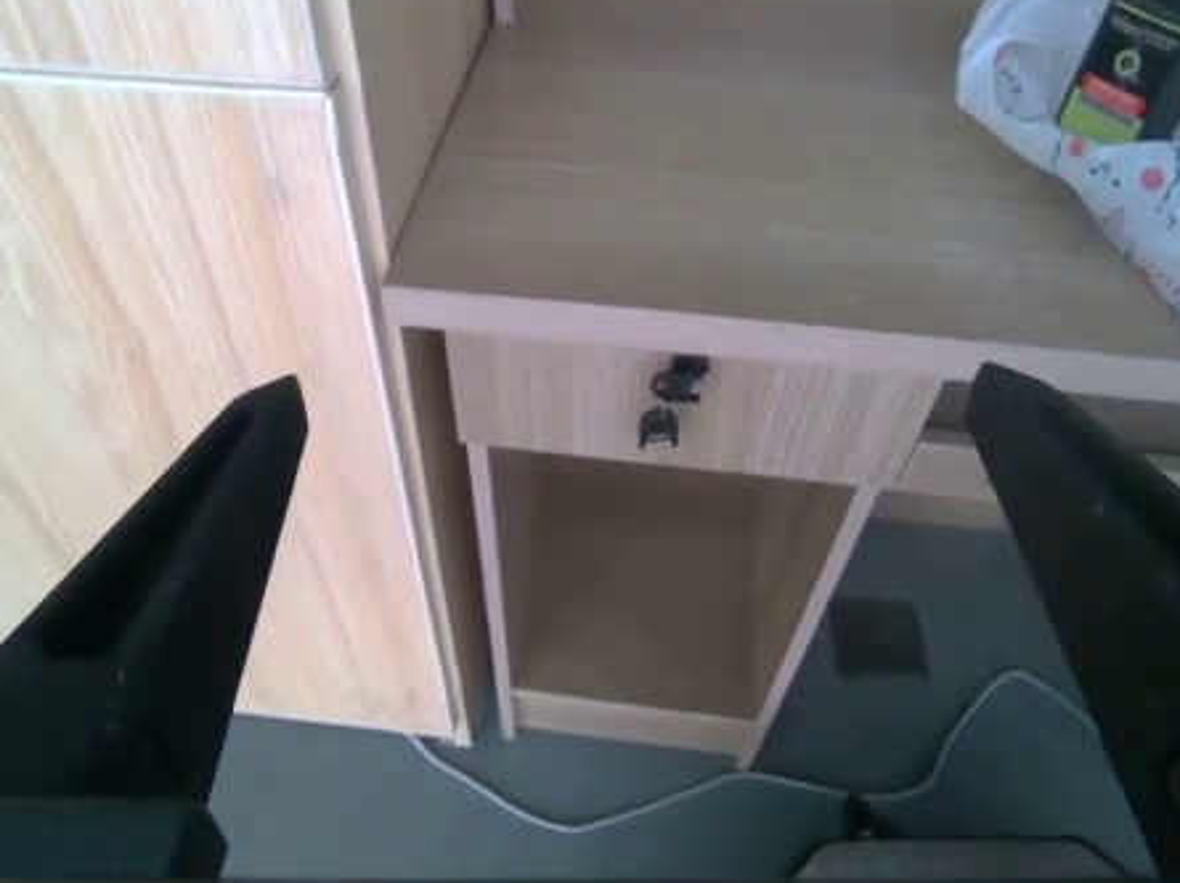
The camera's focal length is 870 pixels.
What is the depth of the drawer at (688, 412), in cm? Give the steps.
Actual size: about 28.9 cm
Edges: (455, 391), (920, 433)
Size in pixels = sqrt((920 - 455)^2 + (433 - 391)^2) = 467 px
Distance from the camera = focal length * actual size / size in pixels = 870 * 28.9 / 467 = 53.8 cm
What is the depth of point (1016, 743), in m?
1.03
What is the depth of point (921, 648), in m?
1.10
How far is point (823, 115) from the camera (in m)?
0.60
